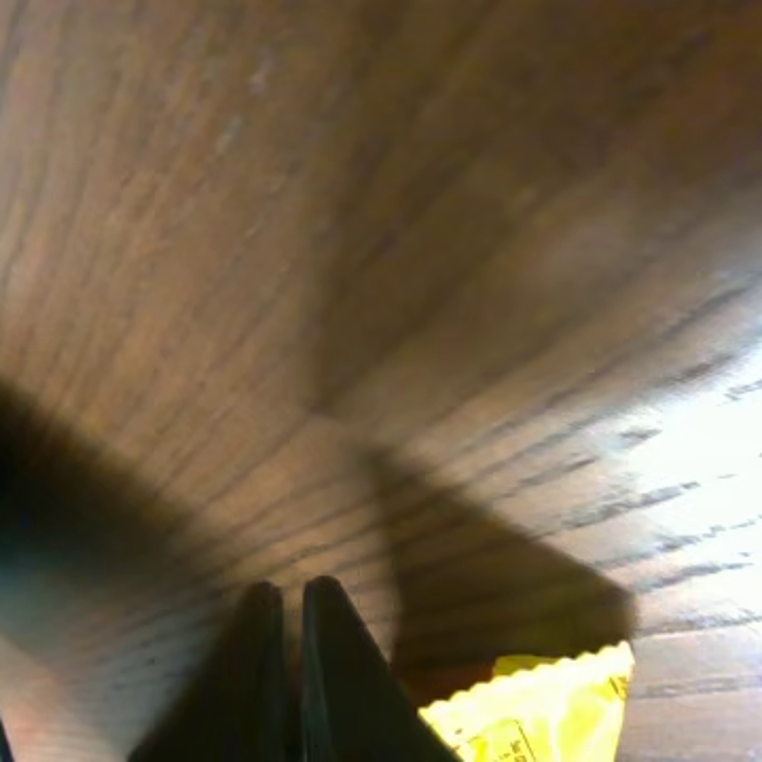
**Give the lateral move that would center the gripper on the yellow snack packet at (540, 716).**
1.4 in right

